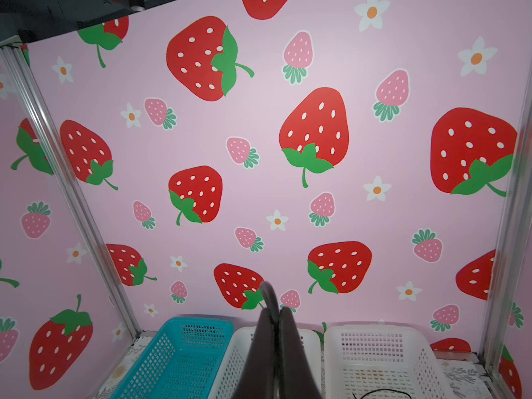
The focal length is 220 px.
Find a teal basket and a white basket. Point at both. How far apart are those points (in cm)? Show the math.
Teal basket: at (175, 369), depth ≈ 72.0 cm
White basket: at (374, 356), depth ≈ 63.8 cm
Difference across the image ≈ 61.4 cm
Depth difference = 72.0 - 63.8 = 8.2 cm
Straight-line distance = √(difference across the image² + depth difference²) = √(61.4² + 8.2²) = 61.9 cm
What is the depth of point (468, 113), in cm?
46.9
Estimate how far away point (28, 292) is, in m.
0.608
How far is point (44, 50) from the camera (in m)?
0.608
